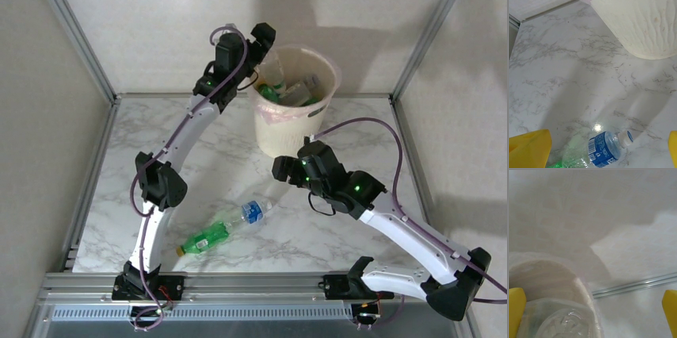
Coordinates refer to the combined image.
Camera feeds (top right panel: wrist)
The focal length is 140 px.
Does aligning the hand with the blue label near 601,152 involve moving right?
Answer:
No
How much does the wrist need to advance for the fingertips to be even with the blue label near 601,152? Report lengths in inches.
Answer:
About 4.8 inches
